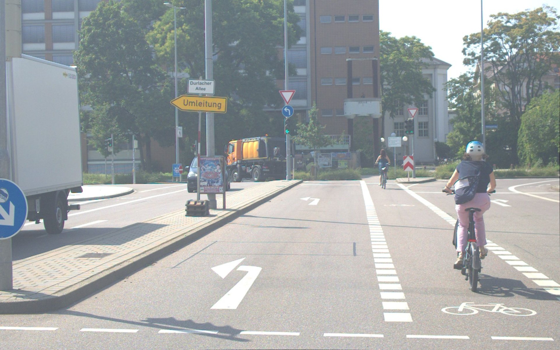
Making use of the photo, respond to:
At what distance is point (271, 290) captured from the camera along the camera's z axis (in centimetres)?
1110

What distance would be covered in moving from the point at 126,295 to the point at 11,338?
2.45 meters

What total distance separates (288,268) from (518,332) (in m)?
4.96

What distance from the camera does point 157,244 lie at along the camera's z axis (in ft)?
49.8

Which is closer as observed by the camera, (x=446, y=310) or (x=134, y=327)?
(x=134, y=327)

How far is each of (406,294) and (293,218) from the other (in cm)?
1238

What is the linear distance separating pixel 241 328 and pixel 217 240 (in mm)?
8615

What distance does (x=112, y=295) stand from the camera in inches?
421

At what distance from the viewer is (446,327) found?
8.90 m

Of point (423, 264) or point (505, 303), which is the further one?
point (423, 264)

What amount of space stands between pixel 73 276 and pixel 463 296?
427 cm

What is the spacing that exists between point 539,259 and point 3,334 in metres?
8.72

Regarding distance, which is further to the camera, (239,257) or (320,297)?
(239,257)

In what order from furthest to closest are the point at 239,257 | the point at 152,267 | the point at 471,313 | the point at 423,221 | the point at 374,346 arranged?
the point at 423,221, the point at 239,257, the point at 152,267, the point at 471,313, the point at 374,346

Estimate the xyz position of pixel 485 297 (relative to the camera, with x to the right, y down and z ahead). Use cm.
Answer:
(219, 132, 1058)

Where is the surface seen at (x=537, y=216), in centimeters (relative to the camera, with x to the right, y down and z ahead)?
(635, 110, 2441)

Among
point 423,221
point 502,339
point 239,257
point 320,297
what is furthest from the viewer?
point 423,221

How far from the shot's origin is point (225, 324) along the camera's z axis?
8.97 metres

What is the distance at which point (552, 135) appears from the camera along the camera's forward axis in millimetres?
79643

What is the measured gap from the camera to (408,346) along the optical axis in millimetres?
8020

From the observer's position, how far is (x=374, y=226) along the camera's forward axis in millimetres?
20691

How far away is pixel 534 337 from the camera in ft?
27.8

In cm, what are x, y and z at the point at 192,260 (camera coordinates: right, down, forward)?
(-121, 125, 1414)
